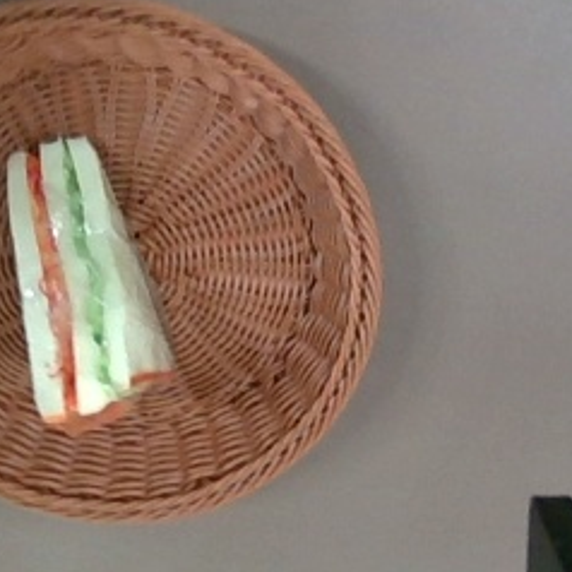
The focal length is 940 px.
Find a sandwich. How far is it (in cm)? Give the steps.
Location: (85, 287)
Edges: (19, 294), (139, 258)
Size in pixels = sqrt((139 - 19)**2 + (294 - 258)**2) = 125 px
Actual size ~ 6.1 cm
Distance from the camera = focal length * actual size / size in pixels = 940 * 6.1 / 125 = 45.9 cm
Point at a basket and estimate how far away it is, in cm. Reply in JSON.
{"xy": [277, 409], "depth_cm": 53.3}
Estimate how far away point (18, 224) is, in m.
0.47
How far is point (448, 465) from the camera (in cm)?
58.4
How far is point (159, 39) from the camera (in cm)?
45.7
